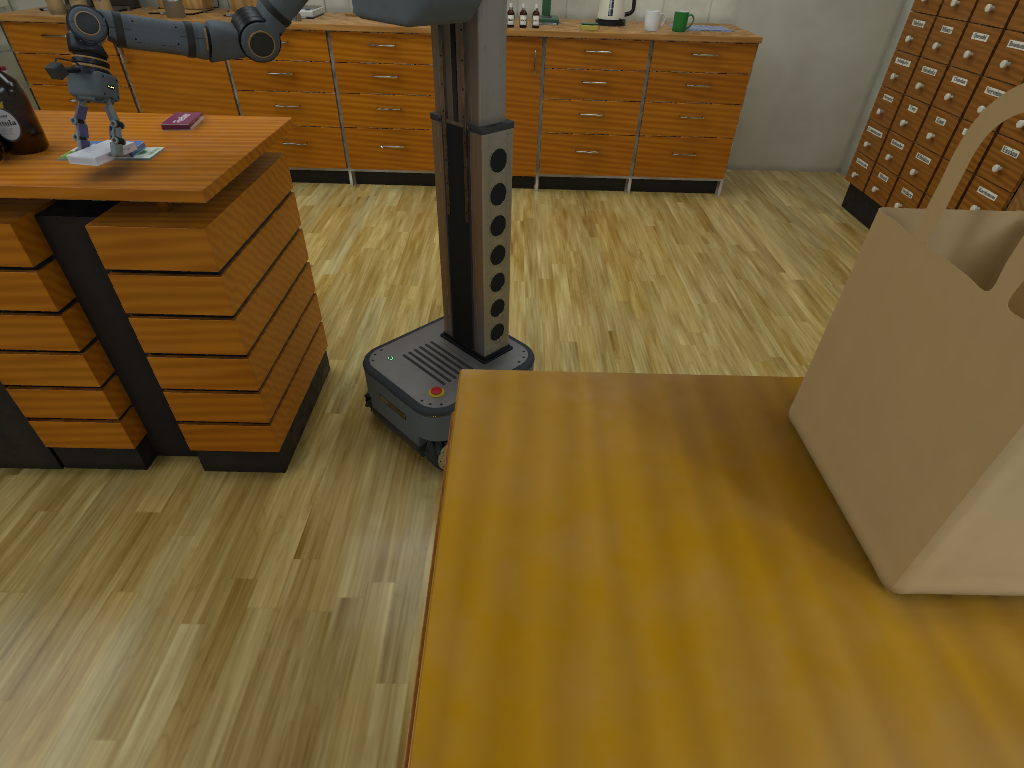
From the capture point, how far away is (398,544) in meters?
1.530

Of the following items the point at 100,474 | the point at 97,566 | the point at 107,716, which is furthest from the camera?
the point at 100,474

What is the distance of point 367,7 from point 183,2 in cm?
306.4

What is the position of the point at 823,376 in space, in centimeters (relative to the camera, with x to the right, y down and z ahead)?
(28.9, -0.7, 52.1)

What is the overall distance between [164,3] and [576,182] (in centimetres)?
251.0

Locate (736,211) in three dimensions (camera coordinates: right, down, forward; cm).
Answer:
(139.1, -106.9, 348.1)

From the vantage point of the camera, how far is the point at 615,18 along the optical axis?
3.267 m

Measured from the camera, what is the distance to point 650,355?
2254 millimetres

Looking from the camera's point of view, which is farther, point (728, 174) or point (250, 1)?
point (728, 174)

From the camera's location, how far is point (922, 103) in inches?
111.70

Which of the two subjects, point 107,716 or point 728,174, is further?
point 728,174

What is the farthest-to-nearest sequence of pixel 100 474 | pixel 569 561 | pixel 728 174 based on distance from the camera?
pixel 728 174
pixel 100 474
pixel 569 561

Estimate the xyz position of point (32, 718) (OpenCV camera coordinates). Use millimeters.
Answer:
(-1003, 699, 1175)

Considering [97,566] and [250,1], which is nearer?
[97,566]

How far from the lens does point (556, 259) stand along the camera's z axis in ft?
9.525

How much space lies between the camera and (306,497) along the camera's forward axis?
164.9cm

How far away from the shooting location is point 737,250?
9.978 ft

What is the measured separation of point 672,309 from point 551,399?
2.089 m

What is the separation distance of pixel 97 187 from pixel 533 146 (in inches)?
107.66

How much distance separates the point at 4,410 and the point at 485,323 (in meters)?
1.361

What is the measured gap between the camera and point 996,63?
7.899ft

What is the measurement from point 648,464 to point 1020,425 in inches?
10.52

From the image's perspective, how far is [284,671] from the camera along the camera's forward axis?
1261 mm
